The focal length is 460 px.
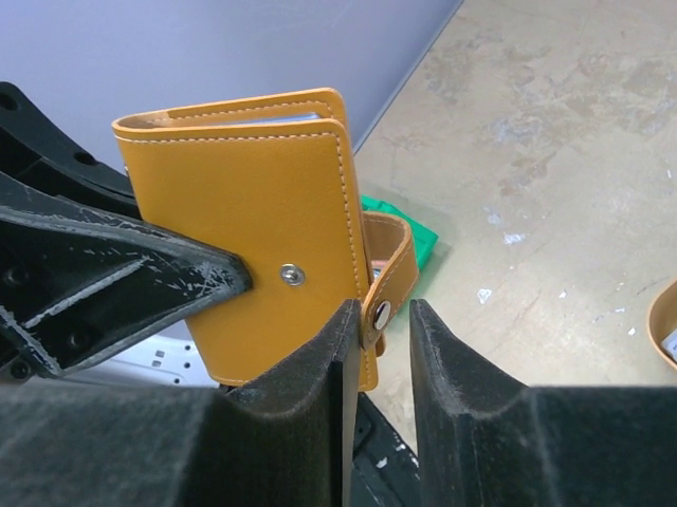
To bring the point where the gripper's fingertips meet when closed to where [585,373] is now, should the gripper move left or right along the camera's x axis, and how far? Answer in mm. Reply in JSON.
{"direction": "right", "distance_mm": 208}

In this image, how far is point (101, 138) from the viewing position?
2.031ft

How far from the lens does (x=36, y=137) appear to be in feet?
0.588

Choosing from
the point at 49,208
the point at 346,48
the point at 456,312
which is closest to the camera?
the point at 49,208

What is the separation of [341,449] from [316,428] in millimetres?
31

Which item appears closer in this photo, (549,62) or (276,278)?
(276,278)

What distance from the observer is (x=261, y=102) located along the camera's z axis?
14.2 cm

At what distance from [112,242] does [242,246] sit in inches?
1.73

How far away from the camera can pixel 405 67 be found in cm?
77.5

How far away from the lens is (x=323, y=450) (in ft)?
0.219

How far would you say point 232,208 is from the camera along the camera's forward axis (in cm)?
15.0

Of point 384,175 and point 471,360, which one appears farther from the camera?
point 384,175

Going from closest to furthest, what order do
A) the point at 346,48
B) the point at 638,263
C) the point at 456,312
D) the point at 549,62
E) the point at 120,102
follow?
the point at 638,263 < the point at 456,312 < the point at 549,62 < the point at 120,102 < the point at 346,48

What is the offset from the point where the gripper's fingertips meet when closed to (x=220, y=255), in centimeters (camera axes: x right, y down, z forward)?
(-5.3, -1.7, 0.7)

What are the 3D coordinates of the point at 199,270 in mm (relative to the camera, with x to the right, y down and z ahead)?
(-46, 6, 159)

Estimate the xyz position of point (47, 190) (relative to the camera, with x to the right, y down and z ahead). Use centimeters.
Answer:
(-10.2, -2.2, 17.3)

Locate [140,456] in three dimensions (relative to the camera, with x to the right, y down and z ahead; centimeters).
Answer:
(-1.3, 1.4, 3.2)

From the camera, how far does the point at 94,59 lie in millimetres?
576

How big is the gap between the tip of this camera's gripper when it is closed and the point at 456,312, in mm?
379

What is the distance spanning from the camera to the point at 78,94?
1.919 feet

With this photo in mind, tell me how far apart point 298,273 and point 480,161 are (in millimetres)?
464

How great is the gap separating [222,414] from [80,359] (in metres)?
0.164

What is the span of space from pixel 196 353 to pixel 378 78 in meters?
0.522

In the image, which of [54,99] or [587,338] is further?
[54,99]

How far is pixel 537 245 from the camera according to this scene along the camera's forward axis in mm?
466

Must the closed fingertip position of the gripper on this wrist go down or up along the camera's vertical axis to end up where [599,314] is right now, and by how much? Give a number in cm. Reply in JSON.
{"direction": "down", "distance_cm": 3.9}

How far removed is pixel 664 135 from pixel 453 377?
47.1 cm
